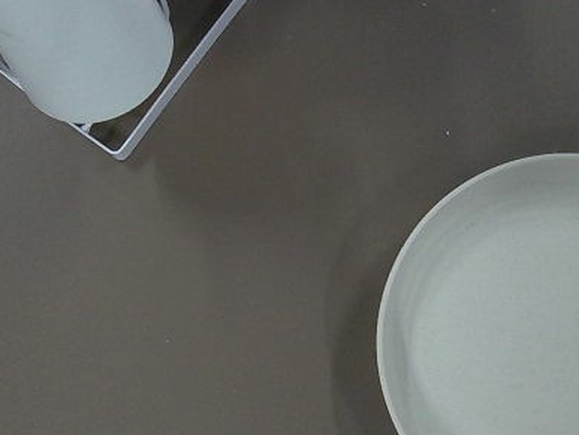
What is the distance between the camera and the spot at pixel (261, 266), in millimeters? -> 395 millimeters.
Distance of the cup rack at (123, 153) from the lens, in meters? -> 0.400 meters.
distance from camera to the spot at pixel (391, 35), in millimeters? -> 416 millimeters.
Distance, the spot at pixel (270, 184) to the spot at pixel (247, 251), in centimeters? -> 4.1 centimeters.
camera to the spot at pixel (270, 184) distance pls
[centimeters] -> 40.3 centimeters.
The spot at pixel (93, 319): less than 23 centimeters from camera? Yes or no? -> No.
